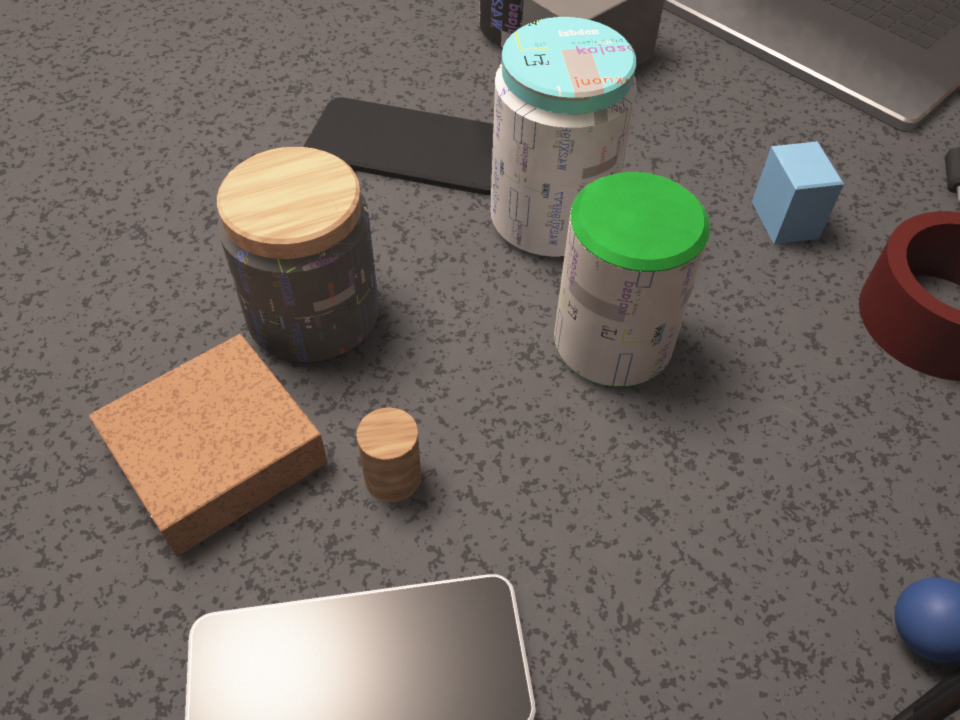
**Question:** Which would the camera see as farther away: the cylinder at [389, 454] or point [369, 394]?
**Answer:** point [369, 394]

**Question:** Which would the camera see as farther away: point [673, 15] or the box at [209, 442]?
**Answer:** point [673, 15]

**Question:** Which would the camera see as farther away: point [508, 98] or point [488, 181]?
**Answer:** point [488, 181]

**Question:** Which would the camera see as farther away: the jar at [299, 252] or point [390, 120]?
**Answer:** point [390, 120]

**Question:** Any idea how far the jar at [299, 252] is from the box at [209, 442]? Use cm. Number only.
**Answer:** 11.1

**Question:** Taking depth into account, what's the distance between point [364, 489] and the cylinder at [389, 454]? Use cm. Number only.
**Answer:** 5.0

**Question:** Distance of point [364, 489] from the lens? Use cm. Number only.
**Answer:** 48.7

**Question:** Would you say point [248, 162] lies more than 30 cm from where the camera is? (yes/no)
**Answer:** yes

